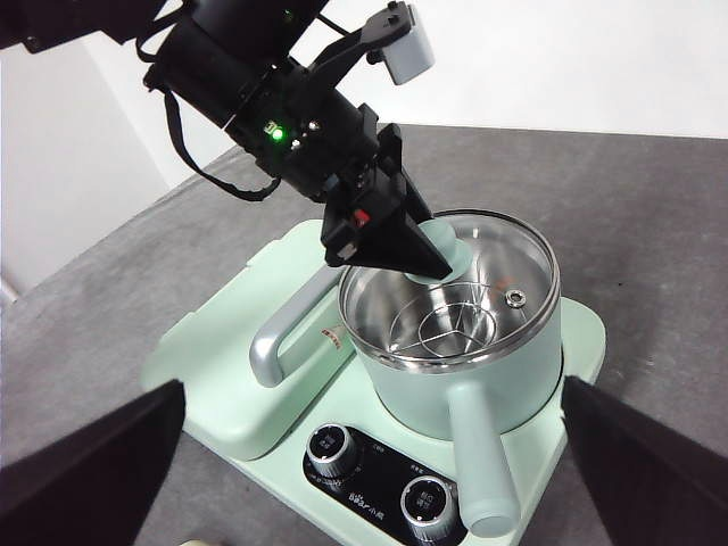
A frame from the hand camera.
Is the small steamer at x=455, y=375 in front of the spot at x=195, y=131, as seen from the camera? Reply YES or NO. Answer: YES
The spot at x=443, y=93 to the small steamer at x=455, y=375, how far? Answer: 0.636 m
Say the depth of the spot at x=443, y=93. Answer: 0.840 m
